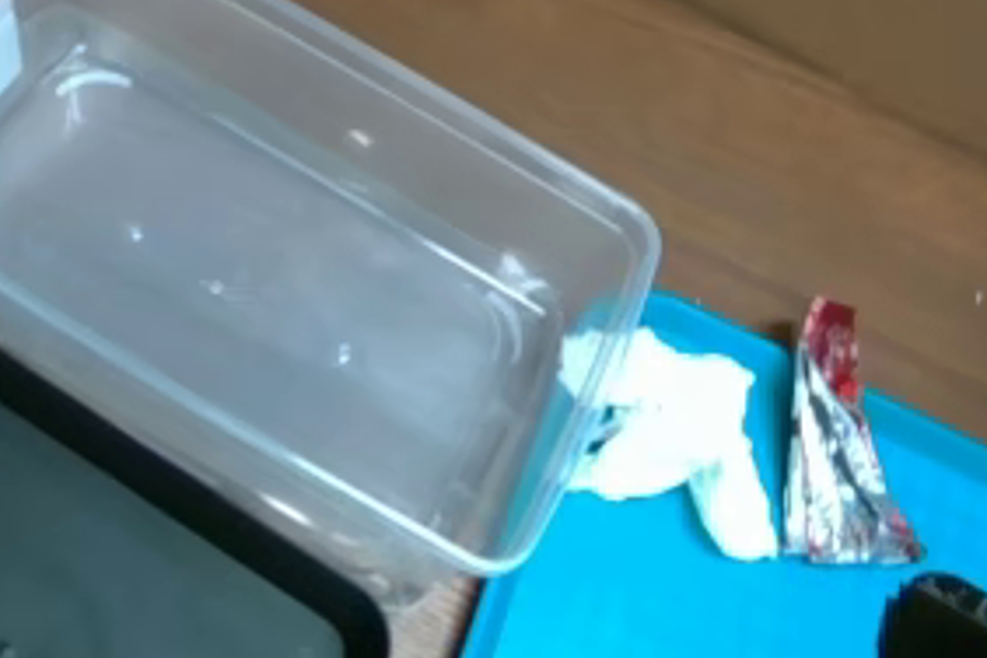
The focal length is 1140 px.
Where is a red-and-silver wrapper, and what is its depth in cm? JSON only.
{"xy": [848, 526], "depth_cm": 55.6}
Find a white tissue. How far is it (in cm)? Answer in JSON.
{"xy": [670, 390], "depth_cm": 55.7}
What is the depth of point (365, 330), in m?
0.561
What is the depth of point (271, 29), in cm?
52.4
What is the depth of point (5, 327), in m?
0.468
